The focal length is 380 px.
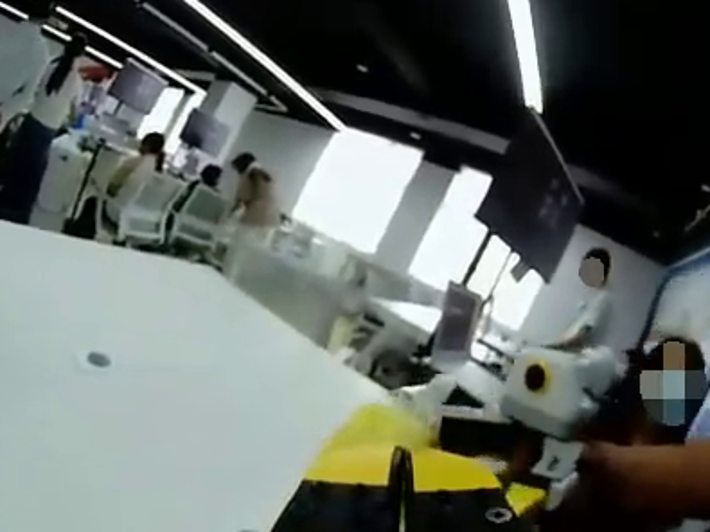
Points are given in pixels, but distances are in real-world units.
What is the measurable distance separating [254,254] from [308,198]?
470.7cm

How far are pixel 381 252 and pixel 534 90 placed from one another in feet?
11.34

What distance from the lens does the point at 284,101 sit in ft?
19.59

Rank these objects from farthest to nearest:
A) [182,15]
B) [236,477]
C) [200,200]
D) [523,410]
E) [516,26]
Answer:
1. [182,15]
2. [200,200]
3. [516,26]
4. [236,477]
5. [523,410]

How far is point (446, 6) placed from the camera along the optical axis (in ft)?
7.88

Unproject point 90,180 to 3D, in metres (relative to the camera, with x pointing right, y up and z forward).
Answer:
(-2.328, 0.727, 2.671)

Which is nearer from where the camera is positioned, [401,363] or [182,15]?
[401,363]

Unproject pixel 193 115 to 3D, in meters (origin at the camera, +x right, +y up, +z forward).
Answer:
(-1.579, 1.409, 3.207)

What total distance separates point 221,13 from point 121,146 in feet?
6.10

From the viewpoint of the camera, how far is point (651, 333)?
3.19 metres

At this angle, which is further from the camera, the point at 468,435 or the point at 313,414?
the point at 313,414

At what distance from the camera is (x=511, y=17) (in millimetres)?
1564

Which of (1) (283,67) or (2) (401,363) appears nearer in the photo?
(2) (401,363)

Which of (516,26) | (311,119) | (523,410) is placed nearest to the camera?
(523,410)

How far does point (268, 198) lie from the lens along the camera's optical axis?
11.079 feet

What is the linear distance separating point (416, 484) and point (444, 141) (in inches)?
195.37

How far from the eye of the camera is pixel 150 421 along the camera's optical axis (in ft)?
1.43

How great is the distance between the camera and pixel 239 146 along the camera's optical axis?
6.45 meters

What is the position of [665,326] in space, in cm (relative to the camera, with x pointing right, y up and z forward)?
(307.8, -61.4, 284.2)

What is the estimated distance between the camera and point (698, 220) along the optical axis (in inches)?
104.80

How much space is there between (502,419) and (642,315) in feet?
15.28

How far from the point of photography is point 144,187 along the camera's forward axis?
2401 mm

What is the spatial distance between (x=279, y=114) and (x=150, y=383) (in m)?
6.54
